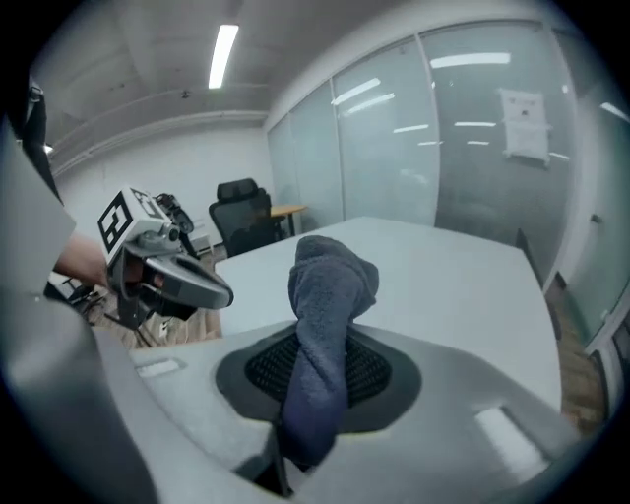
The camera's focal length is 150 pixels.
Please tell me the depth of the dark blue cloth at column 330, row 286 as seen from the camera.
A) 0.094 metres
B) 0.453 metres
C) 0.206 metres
A)
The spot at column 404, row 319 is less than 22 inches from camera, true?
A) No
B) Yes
B)
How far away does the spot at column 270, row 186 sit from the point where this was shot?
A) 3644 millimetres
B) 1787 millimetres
A)
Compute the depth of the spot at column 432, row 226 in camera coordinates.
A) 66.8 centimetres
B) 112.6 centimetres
B)
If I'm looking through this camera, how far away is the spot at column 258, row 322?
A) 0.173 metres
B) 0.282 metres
B)
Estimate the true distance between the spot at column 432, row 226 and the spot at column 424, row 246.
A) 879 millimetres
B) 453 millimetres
A)
